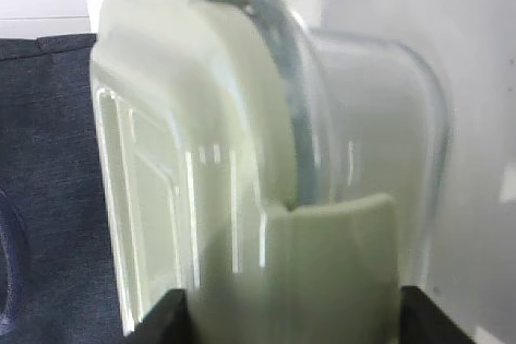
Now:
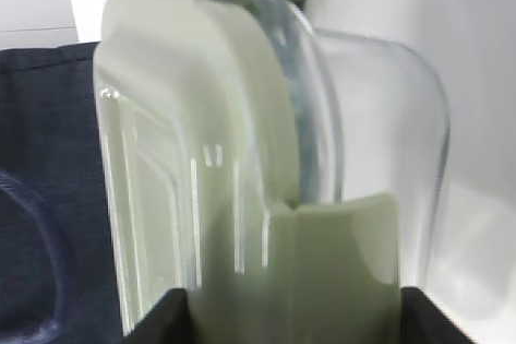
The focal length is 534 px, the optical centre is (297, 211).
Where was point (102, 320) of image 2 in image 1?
[64, 316]
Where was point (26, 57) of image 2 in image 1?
[4, 48]
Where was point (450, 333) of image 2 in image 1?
on the gripper
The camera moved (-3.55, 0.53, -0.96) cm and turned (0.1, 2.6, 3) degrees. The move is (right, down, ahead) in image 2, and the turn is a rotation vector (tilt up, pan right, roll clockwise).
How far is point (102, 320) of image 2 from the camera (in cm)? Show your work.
In image 1: (64, 316)
Lens distortion: small
Corrected for the turn = (64, 316) rotated by (-0.1, -2.6, -3) degrees = (40, 332)
Parallax in x = 40 − 102 = -62 px
Pixels from centre = 40 − 297 = -257 px
Depth = (focal length × move right − pixels from centre × move ahead) ÷ parallax = (534 × (-3.55) − (-257) × (-0.96)) ÷ (-62) = (-1895.7 − 246.72) ÷ (-62) = -2142.42 ÷ (-62) = 34.6 cm
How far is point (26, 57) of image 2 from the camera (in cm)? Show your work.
In image 1: (4, 48)
Lens distortion: small
Corrected for the turn = (4, 48) rotated by (-0.1, -2.6, -3) degrees = (-37, 61)
Parallax in x = -37 − 26 = -63 px
Pixels from centre = -37 − 297 = -334 px
Depth = (focal length × move right − pixels from centre × move ahead) ÷ parallax = (534 × (-3.55) − (-334) × (-0.96)) ÷ (-63) = (-1895.7 − 320.64) ÷ (-63) = -2216.34 ÷ (-63) = 35.2 cm
